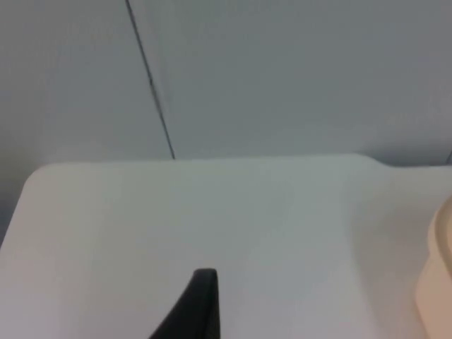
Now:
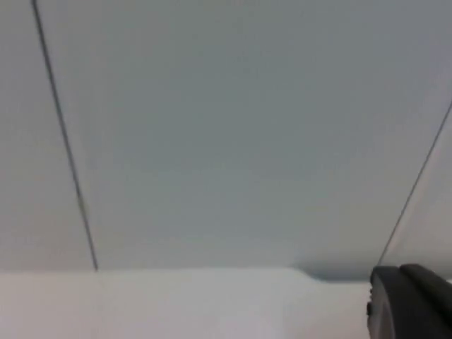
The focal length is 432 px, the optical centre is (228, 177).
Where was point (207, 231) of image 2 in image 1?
[273, 118]
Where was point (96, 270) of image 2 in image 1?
[173, 158]
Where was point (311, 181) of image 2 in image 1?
[379, 60]
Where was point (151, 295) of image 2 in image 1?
[223, 180]
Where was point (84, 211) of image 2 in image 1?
[157, 102]
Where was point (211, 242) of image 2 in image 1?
[277, 130]
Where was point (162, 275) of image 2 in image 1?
[231, 162]
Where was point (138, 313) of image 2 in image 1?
[212, 195]
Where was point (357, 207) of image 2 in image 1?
[429, 87]
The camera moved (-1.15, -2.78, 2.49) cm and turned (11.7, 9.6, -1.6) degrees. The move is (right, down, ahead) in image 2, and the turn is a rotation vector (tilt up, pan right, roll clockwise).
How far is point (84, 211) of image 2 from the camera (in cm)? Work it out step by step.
Match in image 1: (157, 102)
Lens distortion: small
With the camera's turn undone = (157, 102) rotated by (-11.7, -9.6, 1.6) degrees = (82, 187)
Disparity in y = 187 - 211 = -24 px
Pixels from centre = 187 - 177 = 10 px
Depth = (focal length · move down - pixels from centre · move ahead) / disparity = (432 · (-2.78) - 10 · 2.49) / (-24) = (-1200.96 - 24.9) / (-24) = -1225.86 / (-24) = 51.1 cm
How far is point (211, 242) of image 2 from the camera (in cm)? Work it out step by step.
Match in image 1: (277, 130)
Lens distortion: small
With the camera's turn undone = (277, 130) rotated by (-11.7, -9.6, 1.6) degrees = (204, 219)
Disparity in y = 219 - 242 = -23 px
Pixels from centre = 219 - 177 = 42 px
Depth = (focal length · move down - pixels from centre · move ahead) / disparity = (432 · (-2.78) - 42 · 2.49) / (-23) = (-1200.96 - 104.58) / (-23) = -1305.54 / (-23) = 56.8 cm
